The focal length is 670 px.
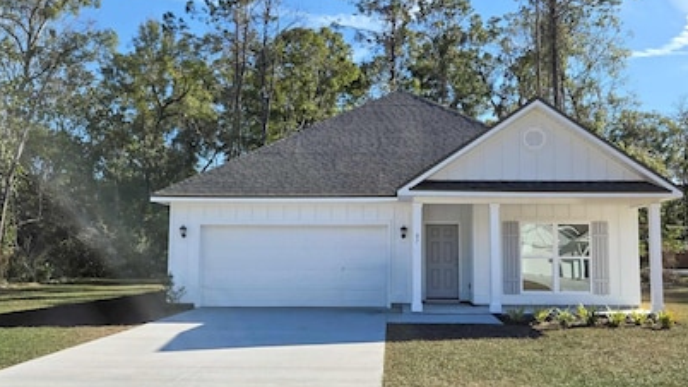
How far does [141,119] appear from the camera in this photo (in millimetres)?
34660

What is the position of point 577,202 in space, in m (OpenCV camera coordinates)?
(5.06, 0.20, 14.34)

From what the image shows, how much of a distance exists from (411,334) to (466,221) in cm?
536

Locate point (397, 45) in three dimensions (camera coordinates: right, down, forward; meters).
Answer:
(2.71, -7.40, 33.39)

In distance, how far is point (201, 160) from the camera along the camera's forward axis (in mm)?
35810

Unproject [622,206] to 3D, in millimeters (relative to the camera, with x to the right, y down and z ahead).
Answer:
(6237, 288, 14801)

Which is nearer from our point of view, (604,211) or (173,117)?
(604,211)

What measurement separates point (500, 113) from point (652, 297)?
21.6m

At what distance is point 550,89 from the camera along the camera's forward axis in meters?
30.1

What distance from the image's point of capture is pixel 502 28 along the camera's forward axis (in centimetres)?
3291

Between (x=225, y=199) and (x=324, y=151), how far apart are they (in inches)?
121

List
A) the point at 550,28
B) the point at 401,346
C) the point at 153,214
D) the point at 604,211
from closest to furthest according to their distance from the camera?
the point at 401,346
the point at 604,211
the point at 550,28
the point at 153,214

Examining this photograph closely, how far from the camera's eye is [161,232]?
3275cm

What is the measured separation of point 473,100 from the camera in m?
34.1

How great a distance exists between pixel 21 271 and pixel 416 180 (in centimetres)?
2042

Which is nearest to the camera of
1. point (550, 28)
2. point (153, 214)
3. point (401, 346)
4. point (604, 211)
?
point (401, 346)

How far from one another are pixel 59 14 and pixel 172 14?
6.45m

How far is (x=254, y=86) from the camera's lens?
110 feet

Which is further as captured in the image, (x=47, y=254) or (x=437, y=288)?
(x=47, y=254)

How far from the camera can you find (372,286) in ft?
50.6

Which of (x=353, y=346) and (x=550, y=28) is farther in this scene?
(x=550, y=28)

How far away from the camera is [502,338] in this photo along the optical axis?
10551 mm

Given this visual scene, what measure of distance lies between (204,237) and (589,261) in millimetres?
8809
